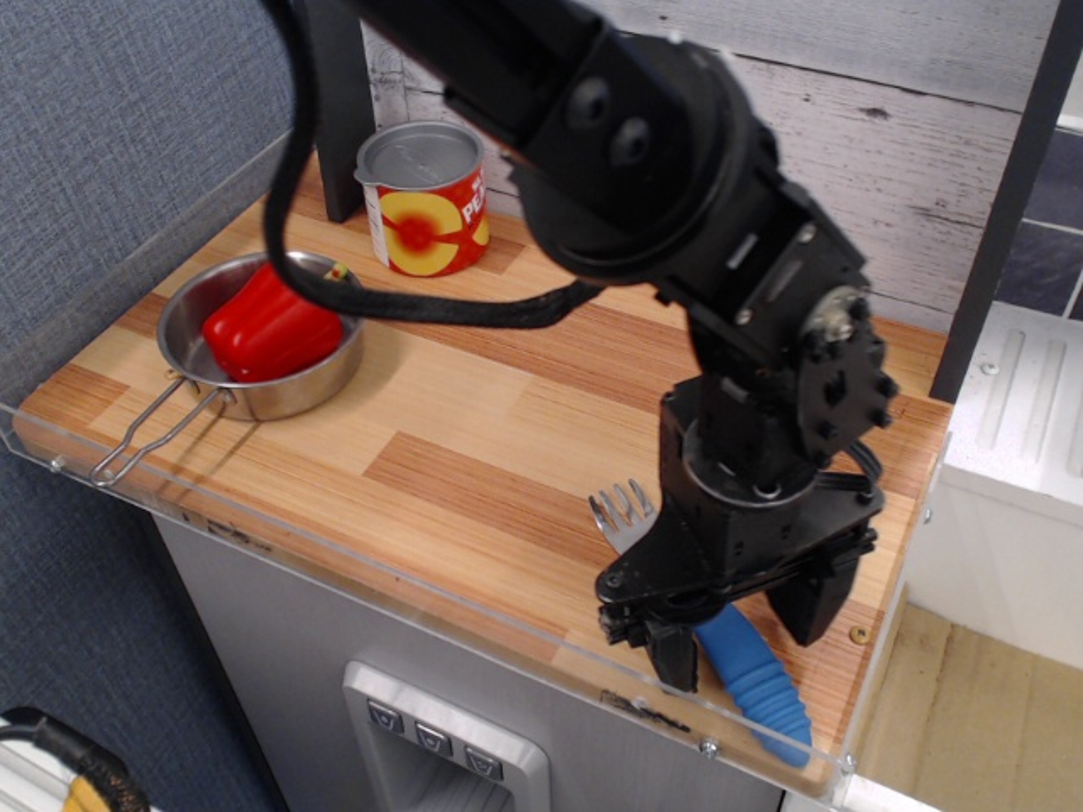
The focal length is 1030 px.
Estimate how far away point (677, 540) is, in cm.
33.9
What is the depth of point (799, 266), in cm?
22.5
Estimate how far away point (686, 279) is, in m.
0.21
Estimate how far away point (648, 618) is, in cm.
33.5
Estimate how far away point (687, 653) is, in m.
0.34
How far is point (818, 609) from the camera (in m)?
0.36
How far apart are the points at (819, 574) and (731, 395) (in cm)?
10.0
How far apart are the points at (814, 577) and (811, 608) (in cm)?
1.6
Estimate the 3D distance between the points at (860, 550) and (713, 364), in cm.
11.8
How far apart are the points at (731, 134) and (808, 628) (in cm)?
23.5
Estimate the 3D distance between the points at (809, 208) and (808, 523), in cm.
15.1
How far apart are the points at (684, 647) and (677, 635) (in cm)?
1.0
